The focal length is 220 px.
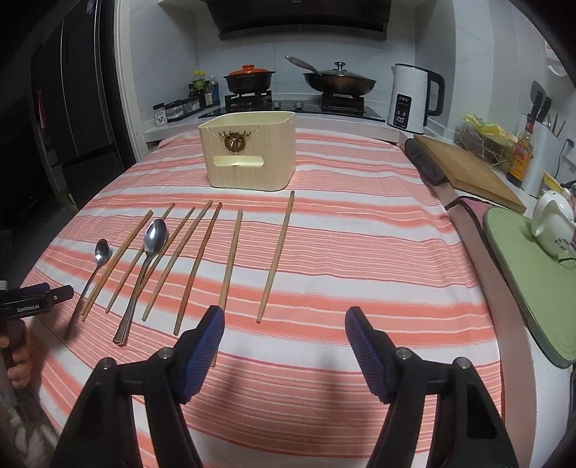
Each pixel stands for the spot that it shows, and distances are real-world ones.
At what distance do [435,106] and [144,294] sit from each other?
2.945 feet

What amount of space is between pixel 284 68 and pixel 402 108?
787 millimetres

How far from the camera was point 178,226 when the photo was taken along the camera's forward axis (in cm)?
31.8

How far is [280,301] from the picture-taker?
22.3 cm

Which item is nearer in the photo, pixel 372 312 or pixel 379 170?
pixel 372 312

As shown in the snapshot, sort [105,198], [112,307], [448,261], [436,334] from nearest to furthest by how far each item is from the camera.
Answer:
[436,334] → [112,307] → [448,261] → [105,198]

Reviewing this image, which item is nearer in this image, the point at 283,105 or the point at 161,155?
the point at 161,155

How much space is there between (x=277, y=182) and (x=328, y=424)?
1.174 feet

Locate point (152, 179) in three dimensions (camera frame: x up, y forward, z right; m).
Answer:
(0.143, 0.471, -0.337)

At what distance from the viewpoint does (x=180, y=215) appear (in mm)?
346

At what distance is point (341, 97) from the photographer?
80.6cm

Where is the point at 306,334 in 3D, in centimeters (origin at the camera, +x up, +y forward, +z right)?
(-9.4, 19.4, 1.8)

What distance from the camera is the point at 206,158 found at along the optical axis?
0.380 meters

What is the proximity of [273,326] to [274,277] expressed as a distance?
0.061 meters

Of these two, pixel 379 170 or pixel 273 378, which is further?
pixel 379 170

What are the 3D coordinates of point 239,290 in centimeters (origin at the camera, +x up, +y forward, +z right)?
(-6.1, 23.4, -5.4)

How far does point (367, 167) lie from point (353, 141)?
21.1 cm

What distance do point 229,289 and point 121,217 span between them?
0.312 m

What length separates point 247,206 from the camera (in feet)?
1.167

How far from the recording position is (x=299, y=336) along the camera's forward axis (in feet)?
0.632

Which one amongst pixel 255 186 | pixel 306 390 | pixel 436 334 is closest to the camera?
pixel 306 390

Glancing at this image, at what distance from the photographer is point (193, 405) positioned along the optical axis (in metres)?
0.134

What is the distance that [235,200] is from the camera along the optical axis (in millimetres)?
374
